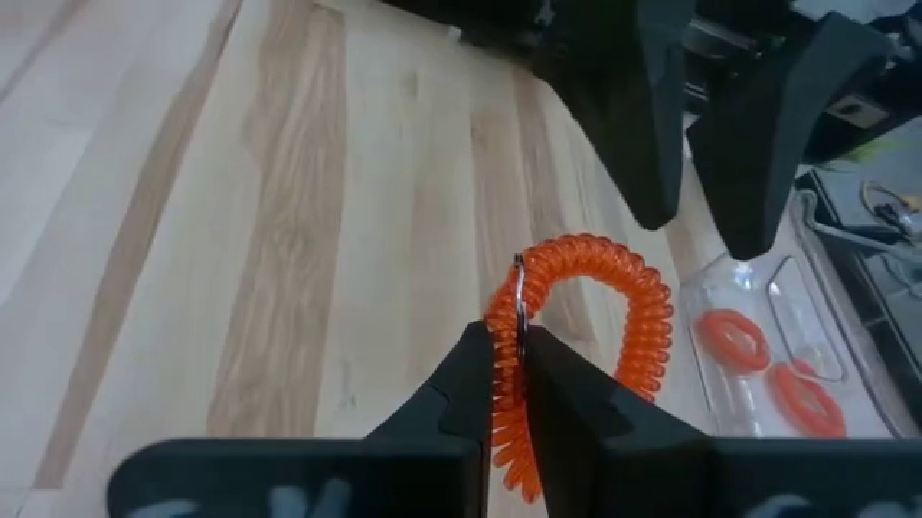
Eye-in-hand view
### Is the list [the red spring keychain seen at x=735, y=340, the orange-red coil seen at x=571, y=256] already sorted by image x from smallest to largest, with x growing rightward?
no

### If a pan meant to centre the red spring keychain went the right way but far too far, which edge of the view would the red spring keychain drift toward, left or right?
left

### A list sorted from nearest to farthest from the camera puts the red spring keychain before the orange-red coil. Is that order correct or wrong?
wrong

